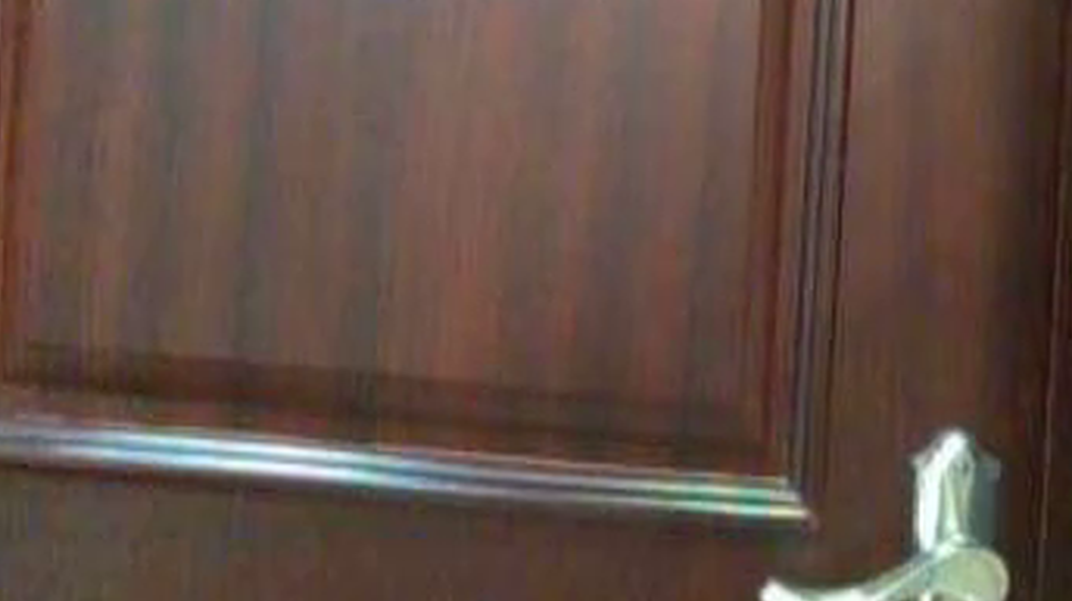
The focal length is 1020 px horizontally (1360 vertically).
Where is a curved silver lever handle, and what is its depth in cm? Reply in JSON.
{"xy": [964, 571], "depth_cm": 50.6}
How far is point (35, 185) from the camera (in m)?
0.503
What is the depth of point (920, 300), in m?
0.516
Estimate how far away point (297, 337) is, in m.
0.507
